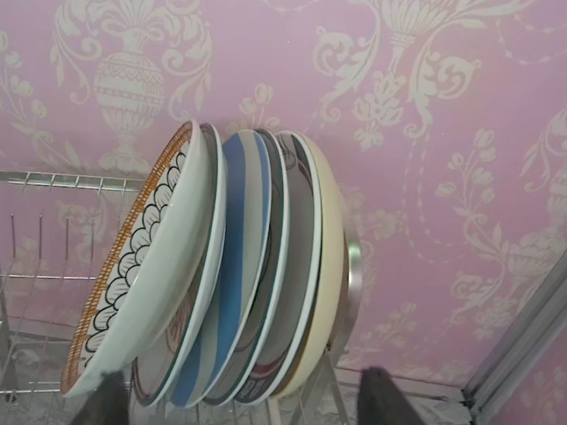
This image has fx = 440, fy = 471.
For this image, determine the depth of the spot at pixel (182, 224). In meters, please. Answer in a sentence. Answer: Seen from the camera, the spot at pixel (182, 224) lies at a depth of 0.257 meters.
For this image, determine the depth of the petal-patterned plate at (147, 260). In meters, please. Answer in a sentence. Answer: Seen from the camera, the petal-patterned plate at (147, 260) lies at a depth of 0.239 meters.
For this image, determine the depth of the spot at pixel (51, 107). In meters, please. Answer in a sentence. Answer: Seen from the camera, the spot at pixel (51, 107) lies at a depth of 0.486 meters.
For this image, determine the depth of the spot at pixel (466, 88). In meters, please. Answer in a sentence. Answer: Seen from the camera, the spot at pixel (466, 88) lies at a depth of 0.494 meters.
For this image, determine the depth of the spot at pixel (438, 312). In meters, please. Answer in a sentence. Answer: Seen from the camera, the spot at pixel (438, 312) lies at a depth of 0.715 meters.
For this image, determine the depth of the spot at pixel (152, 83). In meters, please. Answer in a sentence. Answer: Seen from the camera, the spot at pixel (152, 83) lies at a depth of 0.473 meters.
